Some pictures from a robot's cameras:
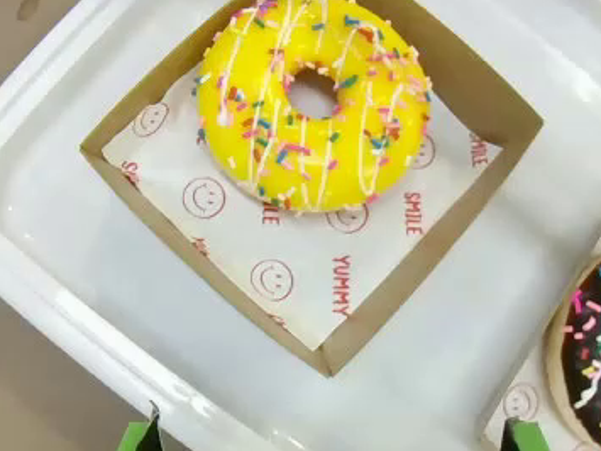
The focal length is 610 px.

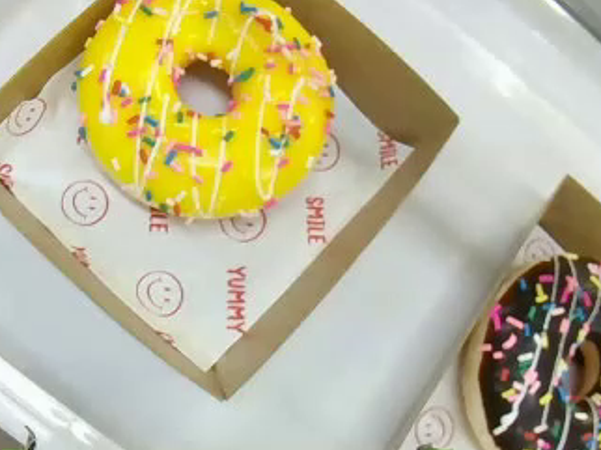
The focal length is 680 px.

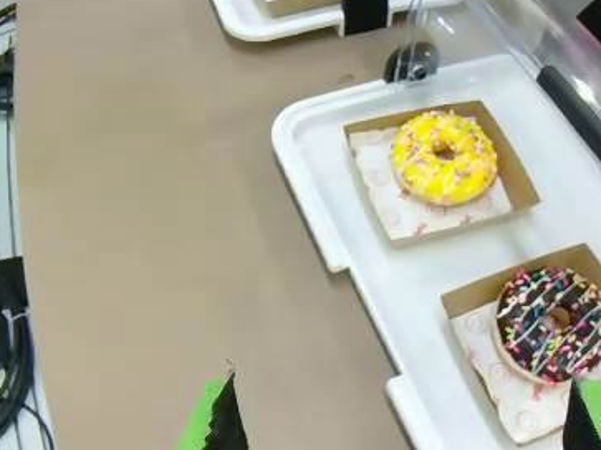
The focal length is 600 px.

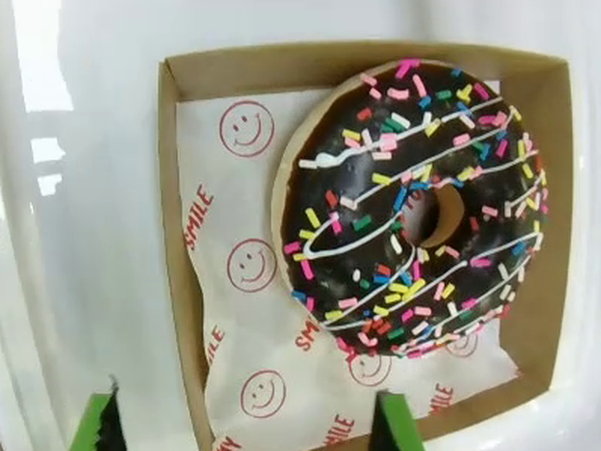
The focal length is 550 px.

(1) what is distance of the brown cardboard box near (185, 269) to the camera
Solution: 15.8 centimeters.
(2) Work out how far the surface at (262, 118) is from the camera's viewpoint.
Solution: 17.1 centimeters.
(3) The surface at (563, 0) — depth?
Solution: 21.0 centimeters.
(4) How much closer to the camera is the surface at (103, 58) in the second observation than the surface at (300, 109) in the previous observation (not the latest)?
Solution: 33.7 centimeters.
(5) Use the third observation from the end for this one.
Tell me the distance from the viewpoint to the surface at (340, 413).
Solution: 25.1 centimeters.
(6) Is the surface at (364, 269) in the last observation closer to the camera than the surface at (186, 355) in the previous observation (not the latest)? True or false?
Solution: True.
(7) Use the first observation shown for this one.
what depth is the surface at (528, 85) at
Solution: 28.3 centimeters.
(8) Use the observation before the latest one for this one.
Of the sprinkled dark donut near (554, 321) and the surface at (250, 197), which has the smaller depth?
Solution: The sprinkled dark donut near (554, 321).
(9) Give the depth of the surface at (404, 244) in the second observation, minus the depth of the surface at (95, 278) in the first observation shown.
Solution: 3.7 centimeters.
